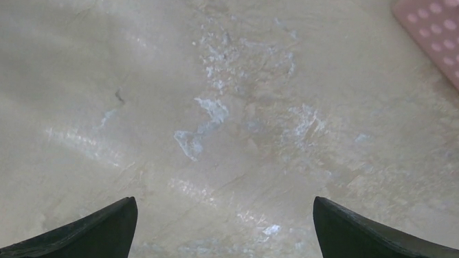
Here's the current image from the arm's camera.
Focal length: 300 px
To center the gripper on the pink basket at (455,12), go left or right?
right
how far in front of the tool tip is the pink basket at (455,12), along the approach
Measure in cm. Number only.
10.1
